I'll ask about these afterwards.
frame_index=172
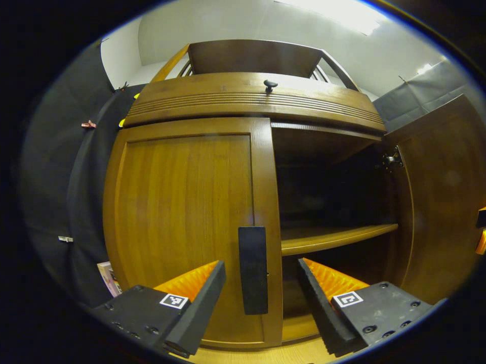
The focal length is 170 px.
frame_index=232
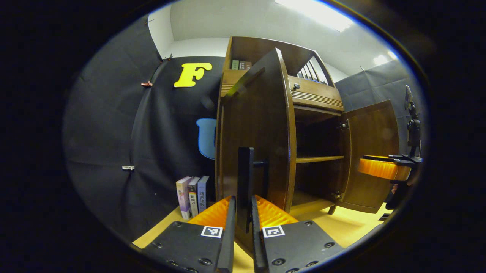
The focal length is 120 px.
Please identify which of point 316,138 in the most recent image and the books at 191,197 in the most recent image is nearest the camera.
the books at 191,197 in the most recent image
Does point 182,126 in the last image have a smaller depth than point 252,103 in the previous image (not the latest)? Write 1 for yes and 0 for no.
0
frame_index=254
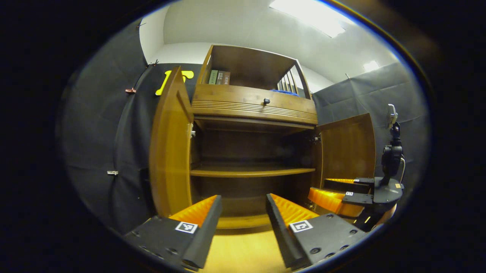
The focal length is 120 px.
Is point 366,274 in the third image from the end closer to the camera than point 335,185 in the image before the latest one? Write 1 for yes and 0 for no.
1
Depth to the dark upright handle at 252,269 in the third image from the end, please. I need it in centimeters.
16 centimetres
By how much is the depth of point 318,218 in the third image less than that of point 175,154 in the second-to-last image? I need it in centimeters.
67 centimetres
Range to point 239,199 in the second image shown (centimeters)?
12 centimetres
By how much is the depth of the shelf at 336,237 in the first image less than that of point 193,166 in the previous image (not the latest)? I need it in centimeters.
51 centimetres
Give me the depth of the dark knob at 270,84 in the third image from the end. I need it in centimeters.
24 centimetres
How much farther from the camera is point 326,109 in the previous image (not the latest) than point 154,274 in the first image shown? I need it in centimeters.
24 centimetres
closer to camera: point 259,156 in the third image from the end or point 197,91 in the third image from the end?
point 259,156 in the third image from the end
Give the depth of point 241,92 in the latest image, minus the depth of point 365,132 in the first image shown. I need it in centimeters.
20 centimetres
